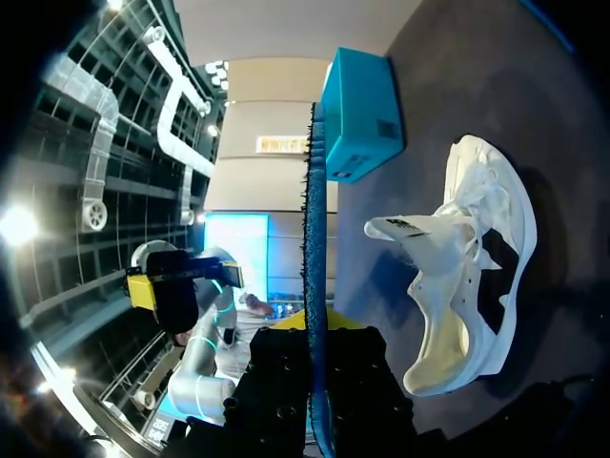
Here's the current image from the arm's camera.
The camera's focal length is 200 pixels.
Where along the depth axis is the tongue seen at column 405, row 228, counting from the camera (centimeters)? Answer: 12.5 cm
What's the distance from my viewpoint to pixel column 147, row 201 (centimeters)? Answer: 349.2 cm
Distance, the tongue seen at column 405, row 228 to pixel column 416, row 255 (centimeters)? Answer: 2.1 cm
